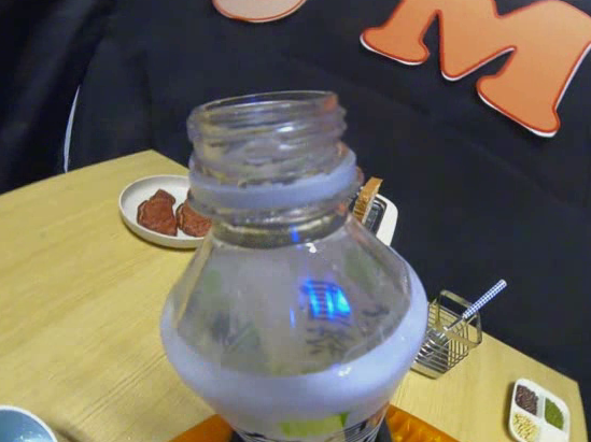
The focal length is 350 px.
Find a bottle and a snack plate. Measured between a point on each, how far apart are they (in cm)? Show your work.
Bottle: at (294, 308), depth ≈ 6.8 cm
Snack plate: at (141, 189), depth ≈ 55.5 cm
Offset across the image ≈ 34.4 cm
Depth offset = 55.5 - 6.8 = 48.7 cm
Distance = √(offset across the image² + depth offset²) = √(34.4² + 48.7²) = 59.6 cm
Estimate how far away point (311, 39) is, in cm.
50.9
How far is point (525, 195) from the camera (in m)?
0.480
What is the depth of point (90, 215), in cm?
49.7
